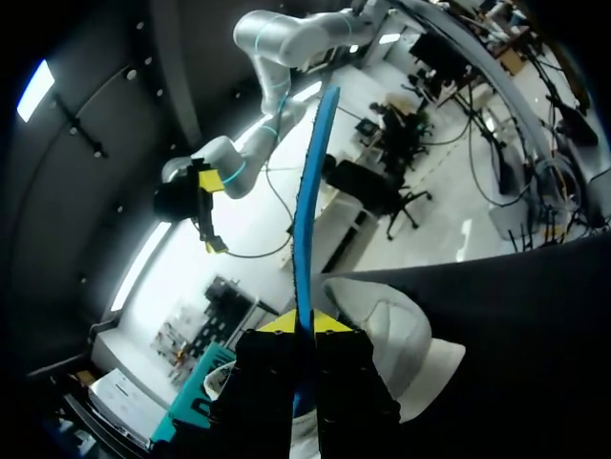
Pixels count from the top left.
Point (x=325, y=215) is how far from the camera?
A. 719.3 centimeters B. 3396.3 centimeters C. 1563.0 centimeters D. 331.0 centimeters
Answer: D. 331.0 centimeters
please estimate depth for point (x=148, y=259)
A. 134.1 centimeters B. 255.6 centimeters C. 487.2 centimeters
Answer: B. 255.6 centimeters
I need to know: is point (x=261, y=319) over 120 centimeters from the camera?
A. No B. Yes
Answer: B. Yes
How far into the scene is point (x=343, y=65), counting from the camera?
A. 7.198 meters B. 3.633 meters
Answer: B. 3.633 meters
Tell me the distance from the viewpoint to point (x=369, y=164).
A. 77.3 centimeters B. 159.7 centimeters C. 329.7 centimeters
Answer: C. 329.7 centimeters
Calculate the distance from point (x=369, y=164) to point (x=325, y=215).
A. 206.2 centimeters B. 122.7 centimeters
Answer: B. 122.7 centimeters
